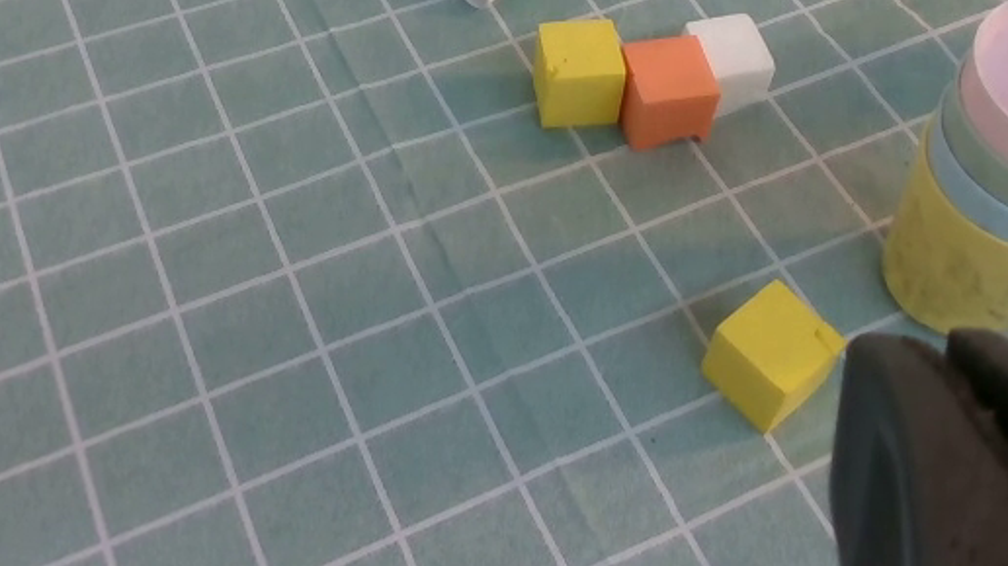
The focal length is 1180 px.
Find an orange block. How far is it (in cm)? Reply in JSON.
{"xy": [672, 90], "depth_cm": 50.7}
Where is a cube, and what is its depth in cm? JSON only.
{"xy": [739, 55], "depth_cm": 53.2}
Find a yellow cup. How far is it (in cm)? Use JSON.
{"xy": [952, 272], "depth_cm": 44.2}
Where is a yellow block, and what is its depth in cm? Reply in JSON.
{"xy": [774, 350], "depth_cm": 43.5}
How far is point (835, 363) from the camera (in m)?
0.47
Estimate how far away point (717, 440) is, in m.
0.45
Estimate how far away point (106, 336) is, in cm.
46.4
